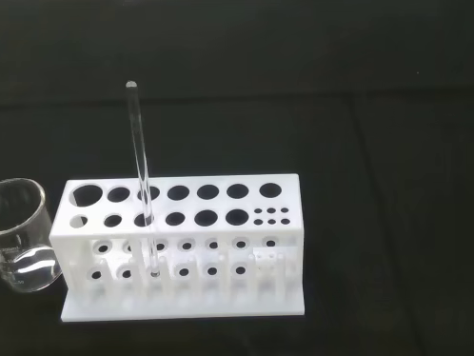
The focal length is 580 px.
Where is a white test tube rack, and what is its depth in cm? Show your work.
Pixel: (229, 246)
Edge pixels: (56, 251), (303, 243)
Apparent span = √((303 - 56)² + (251 - 243)²) = 247 px
Physical span ≈ 22.5 cm
Distance from the camera = focal length · physical span / apparent span = 580 · 22.5 / 247 = 52.8 cm
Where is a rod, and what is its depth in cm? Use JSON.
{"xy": [130, 87], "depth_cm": 42.1}
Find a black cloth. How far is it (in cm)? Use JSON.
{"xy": [407, 101], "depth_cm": 79.9}
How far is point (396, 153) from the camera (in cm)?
72.1
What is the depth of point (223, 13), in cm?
98.7
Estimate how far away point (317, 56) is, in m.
0.89
